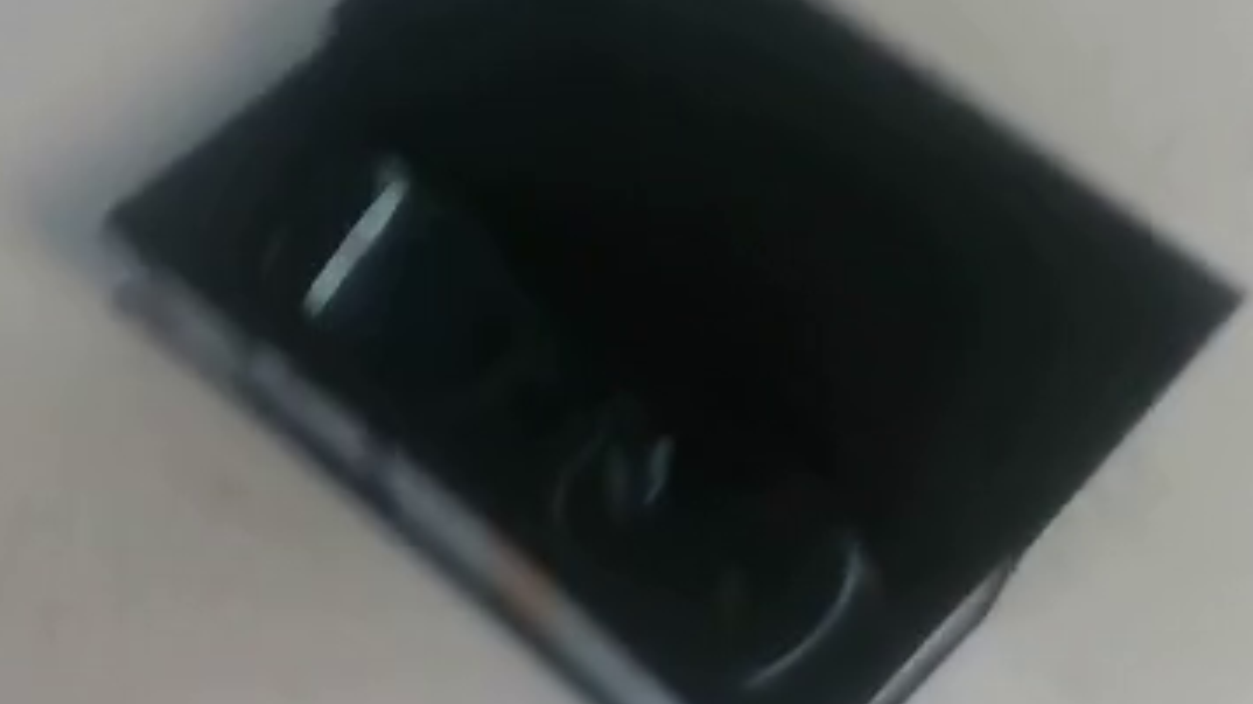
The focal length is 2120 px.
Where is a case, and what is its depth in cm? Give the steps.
Position in the image: (831, 264)
Endpoints: (337, 8), (1005, 578)
Apparent span = √((1005 − 337)² + (578 − 8)²) = 878 px
True span ≈ 16.4 cm
Depth = focal length × true span ÷ apparent span = 2120 × 16.4 ÷ 878 = 39.6 cm
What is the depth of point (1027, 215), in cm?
38.6
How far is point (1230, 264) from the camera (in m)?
0.440
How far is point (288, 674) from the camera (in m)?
0.395
